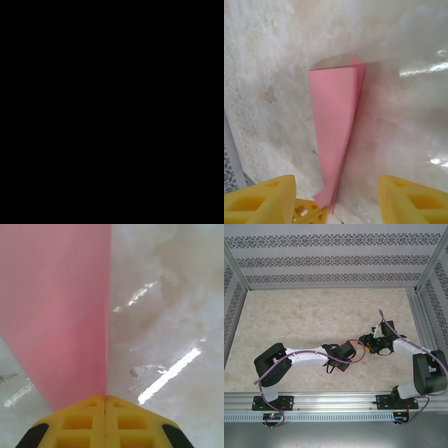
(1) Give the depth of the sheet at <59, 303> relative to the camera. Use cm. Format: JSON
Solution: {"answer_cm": 10.9}
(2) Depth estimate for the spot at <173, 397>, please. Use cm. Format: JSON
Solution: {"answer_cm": 11.8}
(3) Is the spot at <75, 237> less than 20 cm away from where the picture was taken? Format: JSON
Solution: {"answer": true}
